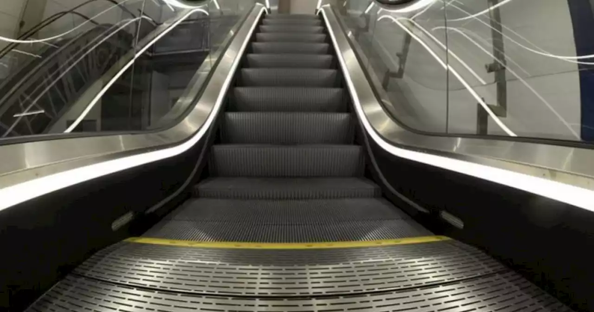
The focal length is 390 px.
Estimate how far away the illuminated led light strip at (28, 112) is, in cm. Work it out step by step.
Edges: (12, 116), (44, 110)
True span ≈ 23.2 cm
Span in pixels = √((44 - 12)² + (116 - 110)²) = 33 px
Distance from the camera = focal length · true span / span in pixels = 390 · 23.2 / 33 = 274.2 cm
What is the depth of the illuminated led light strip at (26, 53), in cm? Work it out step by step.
Edges: (11, 49), (41, 57)
True span ≈ 22.2 cm
Span in pixels = √((41 - 11)² + (57 - 49)²) = 31 px
Distance from the camera = focal length · true span / span in pixels = 390 · 22.2 / 31 = 279.3 cm
